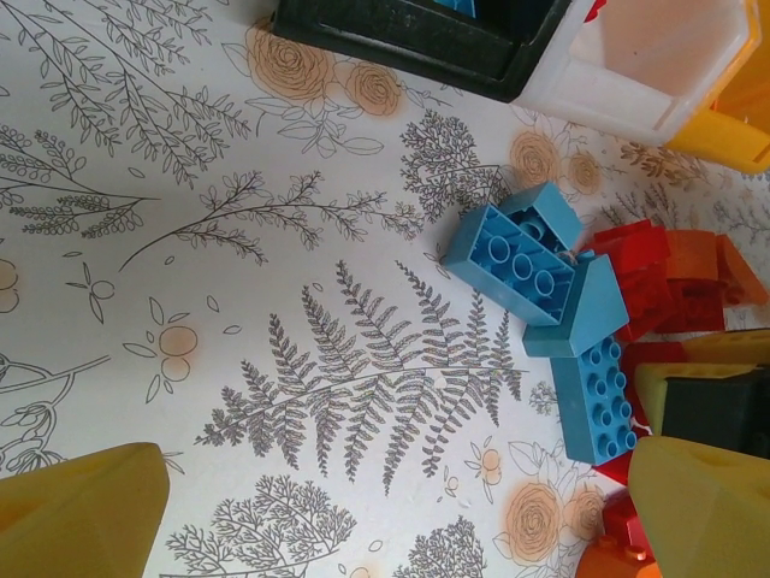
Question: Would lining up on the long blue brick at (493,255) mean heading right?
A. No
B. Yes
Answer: B. Yes

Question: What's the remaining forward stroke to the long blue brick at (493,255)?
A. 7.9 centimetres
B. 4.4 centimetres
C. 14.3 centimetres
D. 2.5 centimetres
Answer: C. 14.3 centimetres

